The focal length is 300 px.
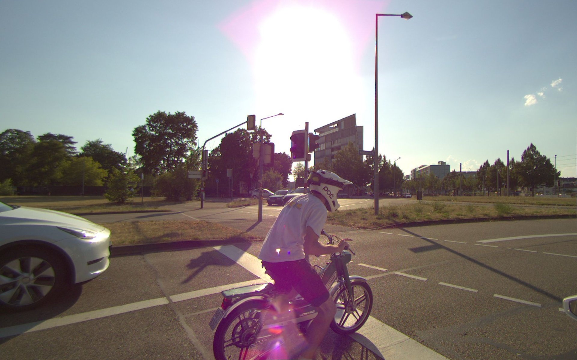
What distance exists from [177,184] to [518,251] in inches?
1156

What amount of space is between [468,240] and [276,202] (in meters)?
7.31

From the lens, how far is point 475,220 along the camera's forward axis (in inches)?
481

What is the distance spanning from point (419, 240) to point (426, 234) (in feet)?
3.61

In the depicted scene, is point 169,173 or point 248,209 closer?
point 248,209

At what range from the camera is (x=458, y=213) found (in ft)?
43.1

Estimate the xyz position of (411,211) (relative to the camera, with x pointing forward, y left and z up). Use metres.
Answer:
(13.98, -5.72, -1.32)

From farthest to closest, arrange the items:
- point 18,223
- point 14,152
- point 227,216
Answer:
point 14,152 > point 227,216 > point 18,223

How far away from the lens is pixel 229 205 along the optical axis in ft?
84.7

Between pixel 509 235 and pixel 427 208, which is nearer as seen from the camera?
pixel 509 235

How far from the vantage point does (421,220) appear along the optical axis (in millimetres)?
11714

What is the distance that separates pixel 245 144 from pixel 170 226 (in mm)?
57456

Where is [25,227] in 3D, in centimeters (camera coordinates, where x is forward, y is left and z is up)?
(338, 302, -50)

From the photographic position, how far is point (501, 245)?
287 inches

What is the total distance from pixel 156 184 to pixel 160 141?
147 ft

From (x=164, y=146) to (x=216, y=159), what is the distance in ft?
41.2

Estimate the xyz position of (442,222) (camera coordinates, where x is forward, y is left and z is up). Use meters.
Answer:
(11.58, -5.96, -1.52)

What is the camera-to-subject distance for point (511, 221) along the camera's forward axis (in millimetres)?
12075

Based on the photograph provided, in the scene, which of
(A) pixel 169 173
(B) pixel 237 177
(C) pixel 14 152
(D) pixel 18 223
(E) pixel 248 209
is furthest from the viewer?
(C) pixel 14 152

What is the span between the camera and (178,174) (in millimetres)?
32712

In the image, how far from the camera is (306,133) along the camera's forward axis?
974 cm

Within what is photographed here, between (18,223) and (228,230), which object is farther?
(228,230)

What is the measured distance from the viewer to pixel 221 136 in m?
71.4
